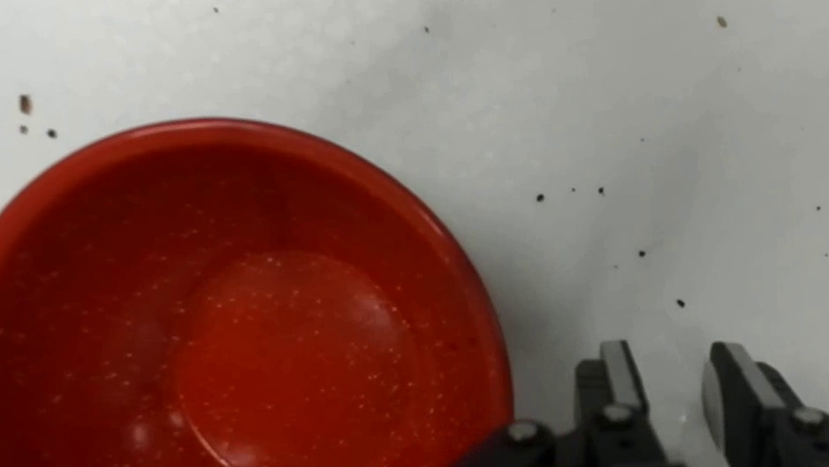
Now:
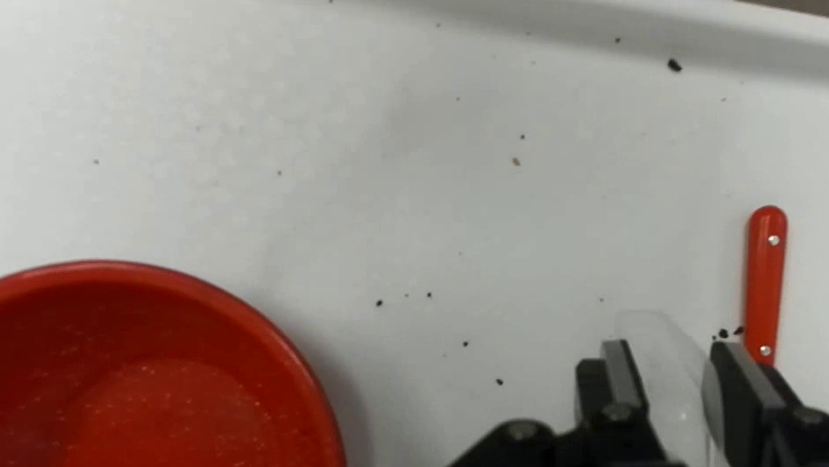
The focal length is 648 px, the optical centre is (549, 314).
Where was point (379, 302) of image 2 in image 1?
[540, 197]
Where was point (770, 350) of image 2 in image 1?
out of view
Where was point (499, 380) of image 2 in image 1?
[680, 301]
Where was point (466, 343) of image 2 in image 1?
[642, 253]
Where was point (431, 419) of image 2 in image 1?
[593, 342]
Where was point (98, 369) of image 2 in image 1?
[220, 256]
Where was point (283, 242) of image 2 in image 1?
[429, 115]
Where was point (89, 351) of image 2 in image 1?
[211, 234]
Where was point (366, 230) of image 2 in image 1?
[528, 104]
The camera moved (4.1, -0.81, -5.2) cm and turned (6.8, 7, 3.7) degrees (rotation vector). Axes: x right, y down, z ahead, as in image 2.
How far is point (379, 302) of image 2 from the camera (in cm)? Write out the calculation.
Same point in image 1: (540, 197)
Lens distortion: small
Corrected for the turn = (540, 197) rotated by (-6.8, -7, -3.7) degrees = (456, 278)
Disparity in x = 456 − 379 = 77 px
Pixels from centre = 456 − 549 = -93 px
Depth = (focal length × move right − pixels from centre × move ahead) ÷ disparity = (648 × 4.1 − (-93) × (-5.2)) ÷ 77 = (2656.8 − 483.6) ÷ 77 = 2173.2 ÷ 77 = 28.2 cm
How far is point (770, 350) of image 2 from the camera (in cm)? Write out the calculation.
Same point in image 1: out of view, so can't triangulate
Depth ≈ 29.2 cm
